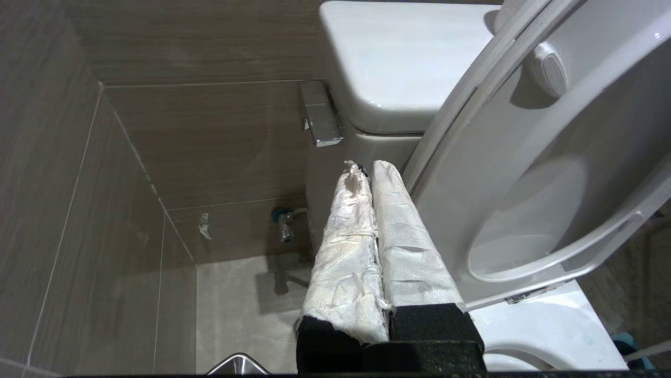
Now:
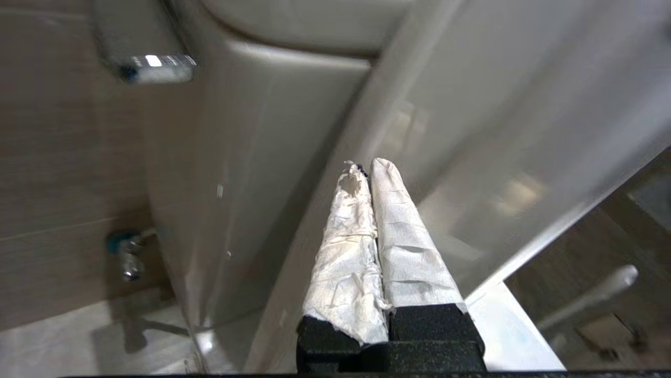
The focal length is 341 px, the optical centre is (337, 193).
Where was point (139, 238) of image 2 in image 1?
[292, 214]
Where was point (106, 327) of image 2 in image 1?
[264, 274]
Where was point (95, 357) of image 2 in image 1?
[257, 291]
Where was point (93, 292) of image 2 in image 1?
[258, 248]
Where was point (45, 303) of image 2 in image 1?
[232, 250]
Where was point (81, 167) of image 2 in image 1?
[267, 164]
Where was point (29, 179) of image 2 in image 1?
[241, 170]
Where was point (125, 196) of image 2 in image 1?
[288, 184]
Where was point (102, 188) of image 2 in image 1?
[276, 178]
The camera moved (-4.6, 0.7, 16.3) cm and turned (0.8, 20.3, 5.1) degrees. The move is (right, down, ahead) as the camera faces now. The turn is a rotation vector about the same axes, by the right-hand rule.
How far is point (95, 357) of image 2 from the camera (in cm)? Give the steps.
Match in image 1: (257, 291)
Lens distortion: small
With the camera's turn undone = (257, 291) rotated by (-0.8, -20.3, -5.1) degrees = (122, 326)
Shift in y = 326 - 357 = -31 px
Pixels from centre = 326 - 193 = 133 px
Depth = (focal length * move down - pixels from centre * move ahead) / shift = (341 * 0.7 - 133 * 16.3) / (-31) = (238.7 - 2167.9) / (-31) = -1929.2 / (-31) = 62.2 cm
